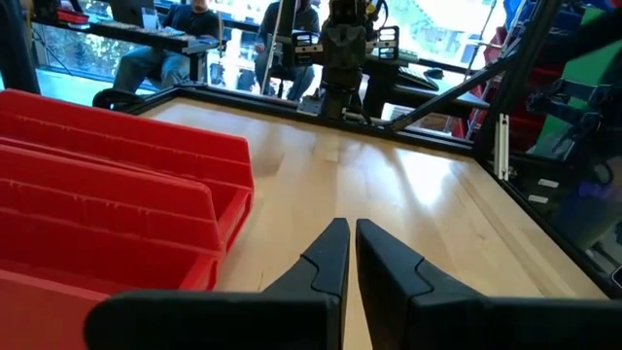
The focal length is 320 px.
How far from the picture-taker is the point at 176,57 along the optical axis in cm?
217.6

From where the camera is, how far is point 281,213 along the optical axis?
1.252 feet

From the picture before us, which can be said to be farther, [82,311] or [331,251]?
[82,311]

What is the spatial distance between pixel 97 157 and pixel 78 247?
115 millimetres

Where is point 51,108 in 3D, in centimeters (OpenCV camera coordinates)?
(-26.3, -7.0, 31.2)

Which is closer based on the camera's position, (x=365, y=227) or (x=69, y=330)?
(x=365, y=227)

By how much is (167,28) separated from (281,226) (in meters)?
2.392

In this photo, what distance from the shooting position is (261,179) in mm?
448

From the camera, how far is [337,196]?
441mm

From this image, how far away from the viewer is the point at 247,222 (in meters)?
0.354

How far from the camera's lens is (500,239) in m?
0.417

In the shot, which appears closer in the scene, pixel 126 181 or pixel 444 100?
pixel 126 181

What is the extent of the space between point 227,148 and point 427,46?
322.4 cm

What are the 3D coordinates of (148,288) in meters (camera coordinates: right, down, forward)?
(-0.136, 0.090, 0.256)

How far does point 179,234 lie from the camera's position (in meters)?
0.238

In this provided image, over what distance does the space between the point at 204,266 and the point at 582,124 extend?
2.924ft

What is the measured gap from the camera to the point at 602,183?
0.739 meters

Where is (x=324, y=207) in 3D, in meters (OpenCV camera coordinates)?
(0.013, 0.038, 0.411)

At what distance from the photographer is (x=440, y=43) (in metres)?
3.013

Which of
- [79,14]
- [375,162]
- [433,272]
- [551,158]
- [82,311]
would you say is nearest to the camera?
[433,272]

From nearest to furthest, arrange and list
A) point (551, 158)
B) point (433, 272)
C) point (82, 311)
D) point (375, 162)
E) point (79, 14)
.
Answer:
point (433, 272) < point (82, 311) < point (375, 162) < point (551, 158) < point (79, 14)

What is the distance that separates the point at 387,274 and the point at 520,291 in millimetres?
350

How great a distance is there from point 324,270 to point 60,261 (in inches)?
11.19
